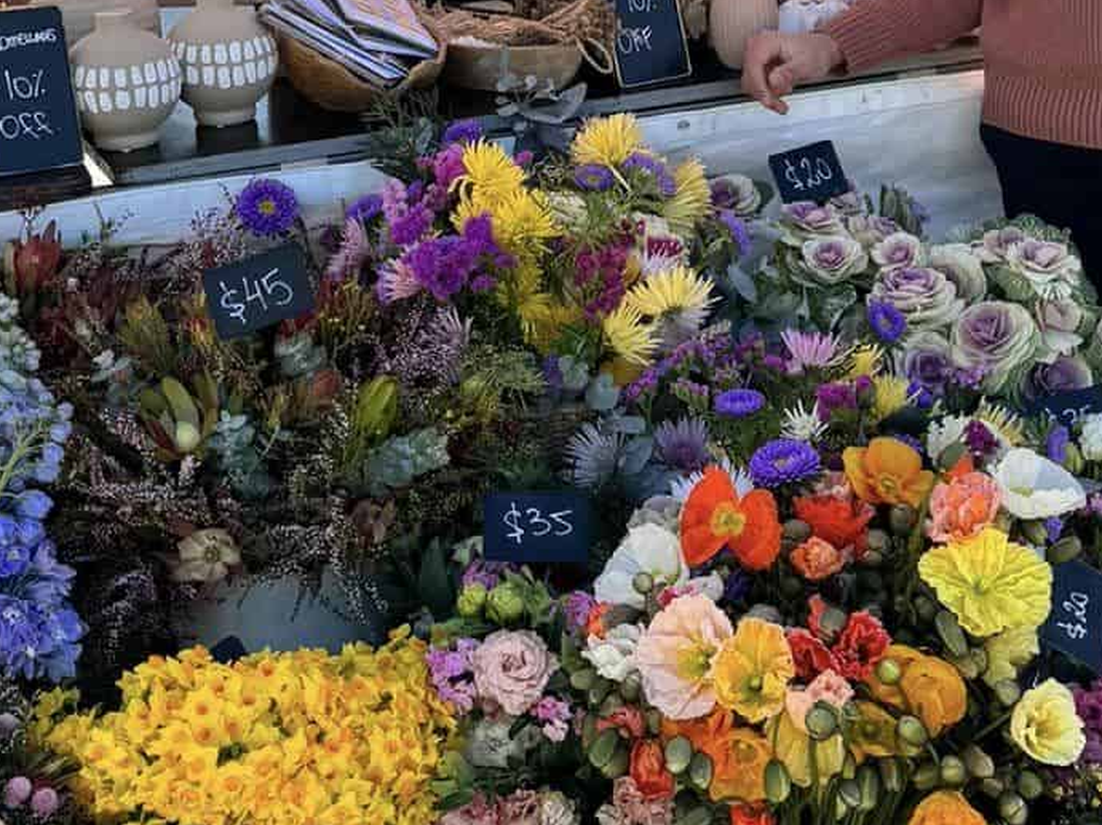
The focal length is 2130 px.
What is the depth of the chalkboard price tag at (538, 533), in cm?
188.6
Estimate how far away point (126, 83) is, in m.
2.422
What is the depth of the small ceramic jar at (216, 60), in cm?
252.7
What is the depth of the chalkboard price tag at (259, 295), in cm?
207.4
